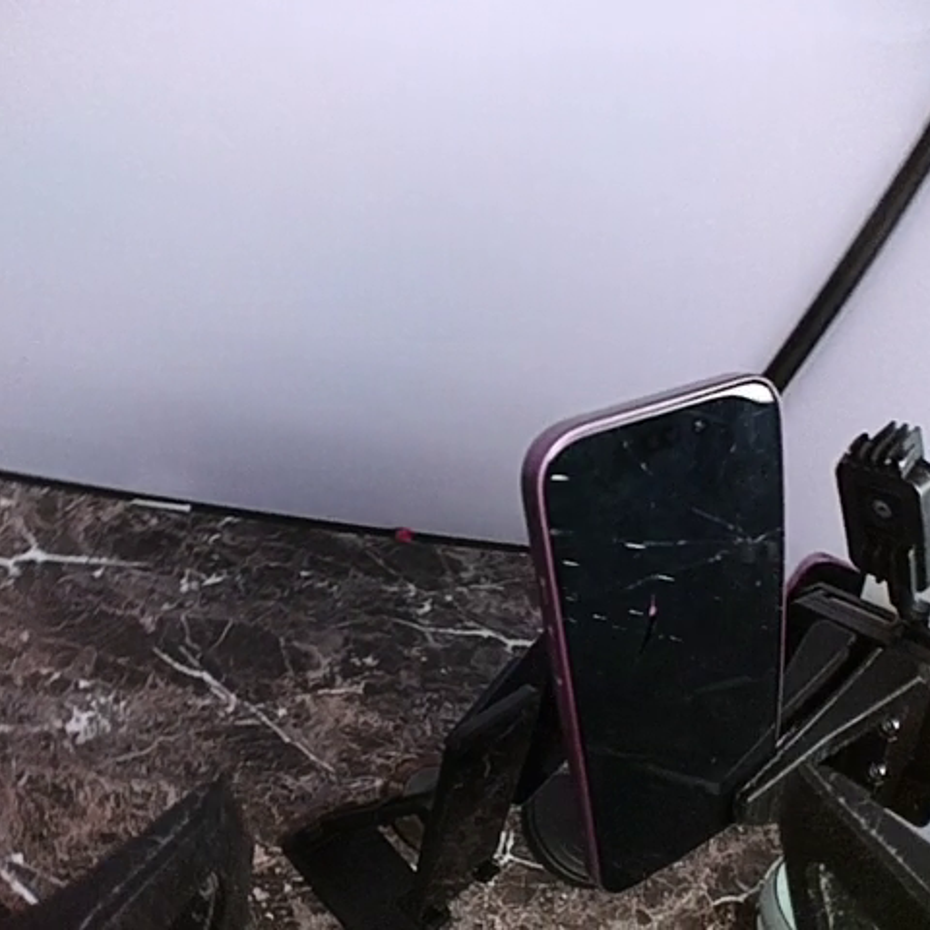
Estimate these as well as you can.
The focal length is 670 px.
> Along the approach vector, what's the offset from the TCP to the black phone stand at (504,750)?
I'd say 6.5 inches.
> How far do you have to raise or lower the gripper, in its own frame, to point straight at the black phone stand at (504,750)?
Go 6.6 inches down.
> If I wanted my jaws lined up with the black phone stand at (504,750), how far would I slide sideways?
It comes to 0.1 inches to the left.
